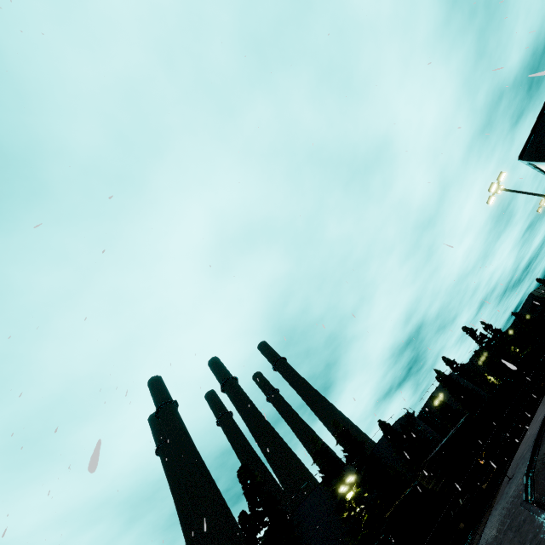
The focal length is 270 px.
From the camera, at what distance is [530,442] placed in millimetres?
23281

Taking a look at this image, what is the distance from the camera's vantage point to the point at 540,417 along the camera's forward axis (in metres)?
27.0

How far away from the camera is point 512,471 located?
23156 millimetres

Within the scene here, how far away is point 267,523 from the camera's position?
30.0m

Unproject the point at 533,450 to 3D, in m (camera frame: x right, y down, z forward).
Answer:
(19.78, 13.52, 20.66)

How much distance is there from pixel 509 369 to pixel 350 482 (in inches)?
2166

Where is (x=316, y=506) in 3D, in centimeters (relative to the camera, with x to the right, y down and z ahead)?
(558, 2973, 3466)

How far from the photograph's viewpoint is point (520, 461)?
22406 millimetres

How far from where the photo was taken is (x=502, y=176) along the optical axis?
20.9m

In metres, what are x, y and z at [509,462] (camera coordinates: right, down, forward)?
(24.30, 19.50, 27.92)

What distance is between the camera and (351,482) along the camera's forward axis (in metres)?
31.7

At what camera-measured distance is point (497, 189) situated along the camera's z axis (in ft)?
69.6

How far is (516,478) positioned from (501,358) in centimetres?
7070

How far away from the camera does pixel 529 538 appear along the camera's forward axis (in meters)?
10.4
